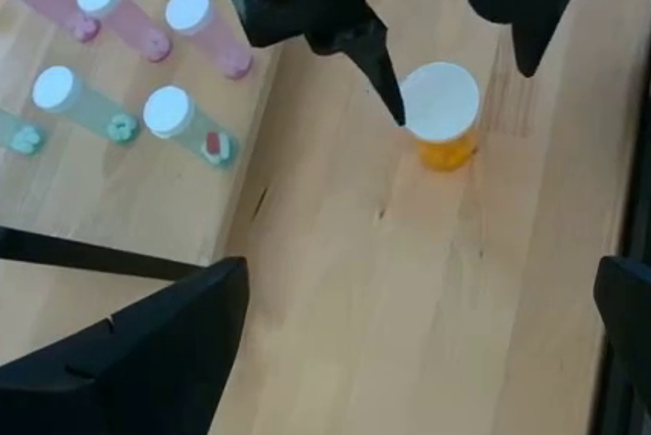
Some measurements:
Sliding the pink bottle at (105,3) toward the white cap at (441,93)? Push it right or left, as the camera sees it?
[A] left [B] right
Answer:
B
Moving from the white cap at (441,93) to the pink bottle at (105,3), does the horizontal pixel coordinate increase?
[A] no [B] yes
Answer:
A
